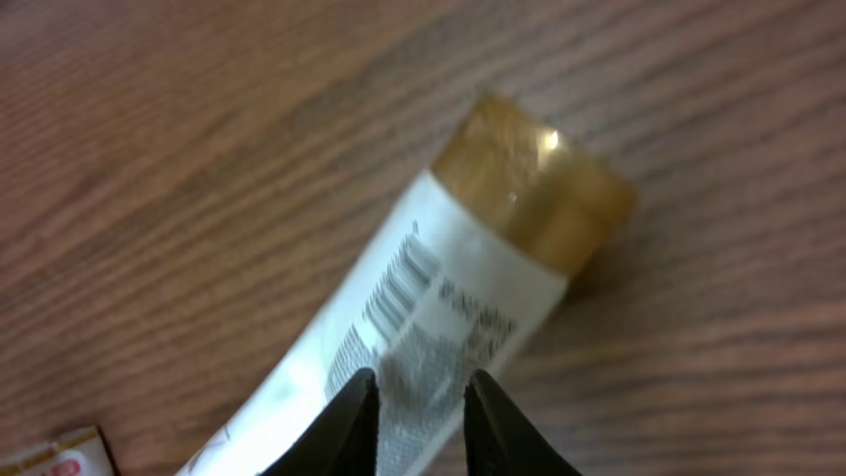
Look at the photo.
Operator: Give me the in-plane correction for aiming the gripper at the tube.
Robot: right by 19 mm, up by 35 mm
